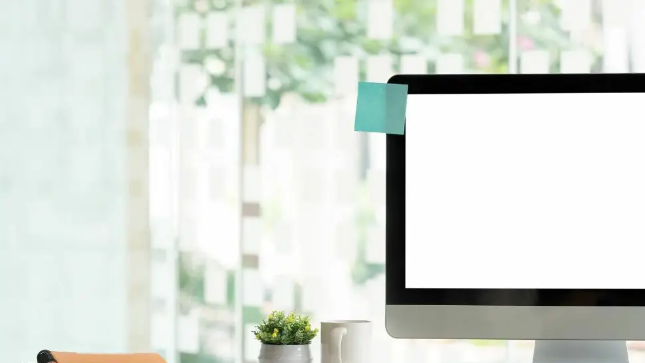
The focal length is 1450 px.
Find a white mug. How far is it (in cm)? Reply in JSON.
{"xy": [346, 351], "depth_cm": 209.5}
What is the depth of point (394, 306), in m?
2.132
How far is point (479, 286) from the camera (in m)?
2.135
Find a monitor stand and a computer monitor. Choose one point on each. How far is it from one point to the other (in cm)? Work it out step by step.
Monitor stand: pixel (581, 359), depth ≈ 216.0 cm
Computer monitor: pixel (583, 214), depth ≈ 214.0 cm
Offset in the image plane ≈ 21.5 cm
Depth offset = 216.0 − 214.0 = 2.0 cm
Straight-line distance = √(offset in the image plane² + depth offset²) = √(21.5² + 2.0²) = 21.6 cm
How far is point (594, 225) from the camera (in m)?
2.137
